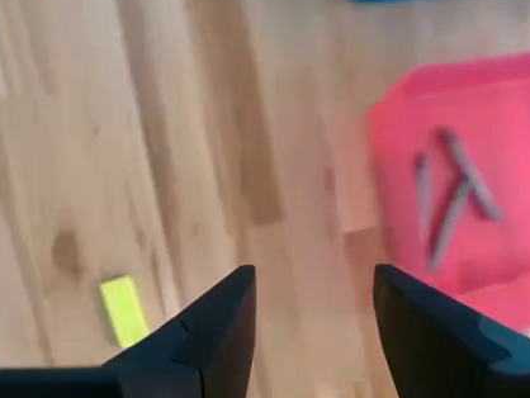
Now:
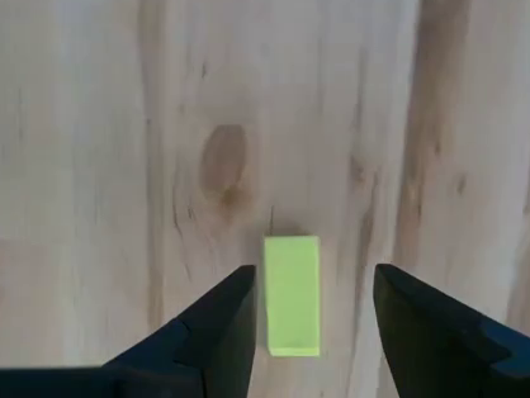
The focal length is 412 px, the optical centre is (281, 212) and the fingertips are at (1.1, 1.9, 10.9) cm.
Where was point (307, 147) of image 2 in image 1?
[111, 232]
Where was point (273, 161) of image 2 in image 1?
[94, 244]
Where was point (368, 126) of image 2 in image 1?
[139, 213]
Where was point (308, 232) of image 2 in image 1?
[124, 274]
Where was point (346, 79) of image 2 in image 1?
[121, 194]
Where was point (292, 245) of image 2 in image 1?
[116, 284]
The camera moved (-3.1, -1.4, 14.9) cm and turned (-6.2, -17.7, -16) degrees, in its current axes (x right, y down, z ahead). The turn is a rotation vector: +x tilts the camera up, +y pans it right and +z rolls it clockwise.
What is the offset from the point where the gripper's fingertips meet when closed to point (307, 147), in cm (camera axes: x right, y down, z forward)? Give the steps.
Same point in image 1: (111, 232)
Lens distortion: small
With the camera's turn undone = (111, 232) rotated by (6.2, 17.7, 16) degrees = (252, 160)
Parallax in x = 252 − 307 = -55 px
Pixels from centre = 252 − 281 = -29 px
Depth = (focal length × move right − pixels from centre × move ahead) / parallax = (412 × (-3.1) − (-29) × 14.9) / (-55) = (-1277.2 − (-432.1)) / (-55) = -845.1 / (-55) = 15.4 cm
Right of the camera = (x − centre x) × depth / focal length = (307 − 281) × 15.4 / 412 = 1.0 cm
Down from the camera = (y − centre y) × depth / focal length = (147 − 212) × 15.4 / 412 = -2.4 cm
Offset = (right, down, depth) − fingertips = (1.0, -2.4, 15.4) − (1.1, 1.9, 10.9) = (-0.1, -4.3, 4.5) cm
Between the fingers? no
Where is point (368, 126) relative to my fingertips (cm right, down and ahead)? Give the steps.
Same point in image 1: (139, 213)
Lens distortion: small
With the camera's turn undone = (139, 213) rotated by (6.2, 17.7, 16) degrees = (280, 149)
Parallax in x = 280 − 368 = -88 px
Pixels from centre = 280 − 281 = -1 px
Depth = (focal length × move right − pixels from centre × move ahead) / parallax = (412 × (-3.1) − (-1) × 14.9) / (-88) = (-1277.2 − (-14.9)) / (-88) = -1262.3 / (-88) = 14.3 cm
Right of the camera = (x − centre x) × depth / focal length = (368 − 281) × 14.3 / 412 = 3.0 cm
Down from the camera = (y − centre y) × depth / focal length = (126 − 212) × 14.3 / 412 = -3.0 cm
Offset = (right, down, depth) − fingertips = (3.0, -3.0, 14.3) − (1.1, 1.9, 10.9) = (1.9, -4.9, 3.4) cm
Between the fingers? no
